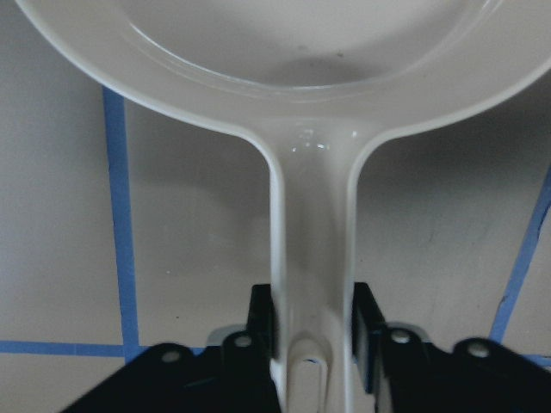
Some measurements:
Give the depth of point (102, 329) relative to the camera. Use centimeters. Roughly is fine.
Maybe 25 centimeters.

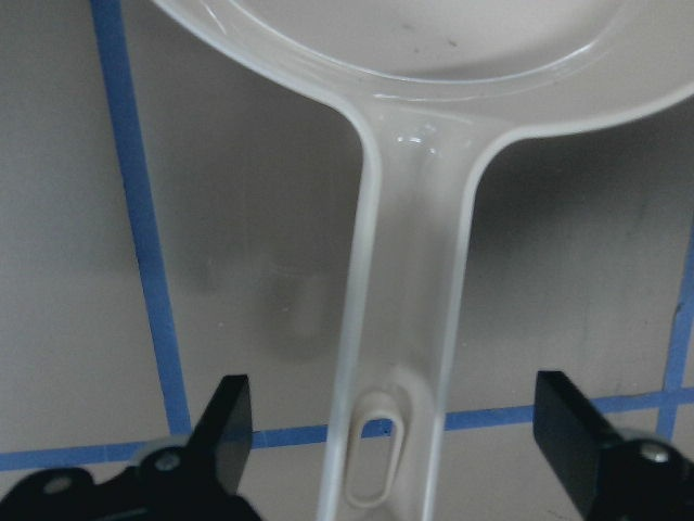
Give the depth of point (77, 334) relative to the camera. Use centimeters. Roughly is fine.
Maybe 21 centimeters.

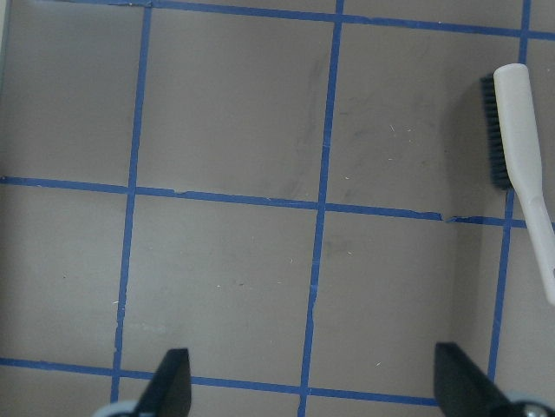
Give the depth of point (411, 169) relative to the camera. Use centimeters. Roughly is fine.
Maybe 51 centimeters.

